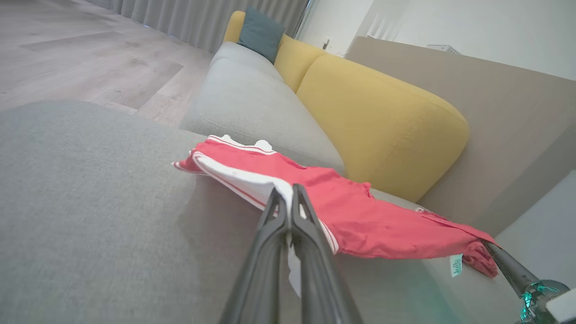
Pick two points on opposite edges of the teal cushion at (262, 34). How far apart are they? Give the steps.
Actual size ≈ 43.8 cm
Edges: (243, 24), (278, 44)
Apparent size = √((278 − 243)² + (44 − 24)²) = 40 px
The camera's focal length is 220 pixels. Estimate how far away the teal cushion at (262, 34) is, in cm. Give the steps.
Depth = focal length × actual size ÷ apparent size = 220 × 43.8 ÷ 40 = 240.9 cm
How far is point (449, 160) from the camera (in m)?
0.769
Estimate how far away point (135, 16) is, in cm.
285.7
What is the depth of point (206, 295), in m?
0.202
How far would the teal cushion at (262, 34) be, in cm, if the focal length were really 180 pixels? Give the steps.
Depth = focal length × actual size ÷ apparent size = 180 × 43.8 ÷ 40 = 197.1 cm
